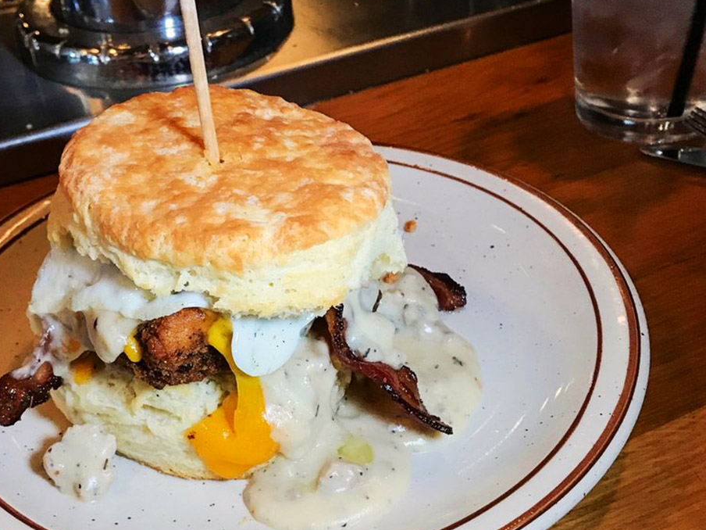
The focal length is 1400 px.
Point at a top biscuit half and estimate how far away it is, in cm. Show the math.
Location: (232, 207)
Edge pixels: (60, 176), (397, 229)
Apparent span = √((397 − 60)² + (229 − 176)²) = 341 px
Physical span ≈ 10.6 cm
Depth = focal length × physical span ÷ apparent span = 1400 × 10.6 ÷ 341 = 43.5 cm
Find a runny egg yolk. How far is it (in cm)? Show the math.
Location: (233, 419)
Edge pixels: (225, 317), (234, 477)
Apparent span = √((234 − 225)² + (477 − 317)²) = 160 px
Physical span ≈ 5.1 cm
Depth = focal length × physical span ÷ apparent span = 1400 × 5.1 ÷ 160 = 44.6 cm
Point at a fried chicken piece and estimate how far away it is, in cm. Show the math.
Location: (176, 349)
Edge pixels: (126, 367), (206, 338)
Apparent span = √((206 − 126)² + (367 − 338)²) = 85 px
Physical span ≈ 2.6 cm
Depth = focal length × physical span ÷ apparent span = 1400 × 2.6 ÷ 85 = 42.8 cm
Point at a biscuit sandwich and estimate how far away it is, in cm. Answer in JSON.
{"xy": [218, 285], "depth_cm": 42.3}
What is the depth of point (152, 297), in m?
0.438
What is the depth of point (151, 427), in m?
0.449
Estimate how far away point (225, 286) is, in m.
0.423
